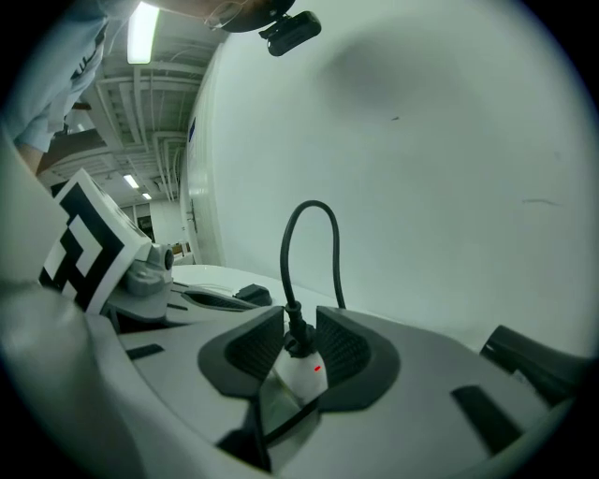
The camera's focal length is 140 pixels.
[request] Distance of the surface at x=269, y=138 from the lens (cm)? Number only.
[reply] 23.3
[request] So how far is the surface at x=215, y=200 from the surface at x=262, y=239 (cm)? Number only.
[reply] 31.8
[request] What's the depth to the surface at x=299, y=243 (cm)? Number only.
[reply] 23.1
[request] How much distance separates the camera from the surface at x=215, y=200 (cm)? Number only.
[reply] 46.6
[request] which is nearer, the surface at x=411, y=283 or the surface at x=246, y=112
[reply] surface at x=411, y=283
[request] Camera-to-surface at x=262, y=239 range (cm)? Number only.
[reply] 29.6
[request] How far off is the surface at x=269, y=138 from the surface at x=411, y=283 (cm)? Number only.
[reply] 31.5
